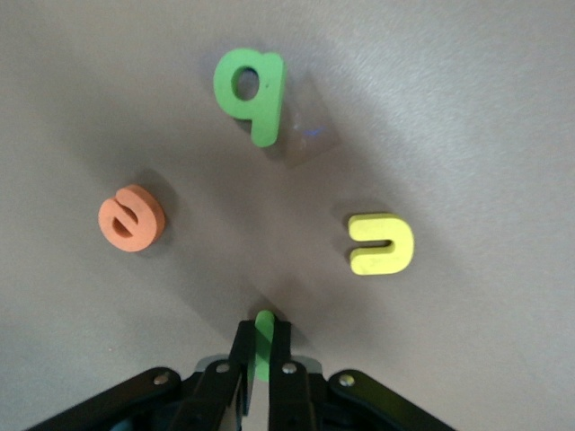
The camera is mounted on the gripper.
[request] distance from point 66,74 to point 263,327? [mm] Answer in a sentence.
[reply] It's about 130 millimetres.
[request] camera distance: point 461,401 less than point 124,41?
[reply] Nope.
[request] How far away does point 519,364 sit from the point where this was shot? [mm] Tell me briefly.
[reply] Depth: 152 millimetres.
